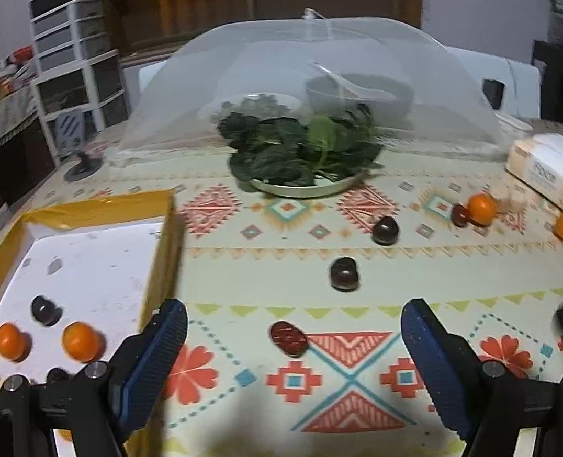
> Camera distance of the small dark red fruit @ (289, 338)? Roughly is fine. Don't use digits.
nine inches
> I'd like the distance from the camera to the patterned worktop @ (350, 452). Roughly is fine. Don't use digits.
six inches
> Judge whether the orange @ (481, 208) lies more than 25 inches away from the camera. (yes/no)
no
> Distance between the small dark red fruit @ (289, 338) and the orange @ (481, 208) please
Roughly is fine. Don't use digits.
ten inches
> Is distance camera to the white tissue pack @ (549, 169) smaller than 30 inches? (yes/no)
yes
> Checking: how far is the white tissue pack @ (549, 169) from the spot at pixel (192, 183)? Roughly is fine. Don't use digits.
twenty inches
> What's the camera's distance to the dark round fruit @ (45, 309)? Roughly is fine. Don't use digits.
nine inches
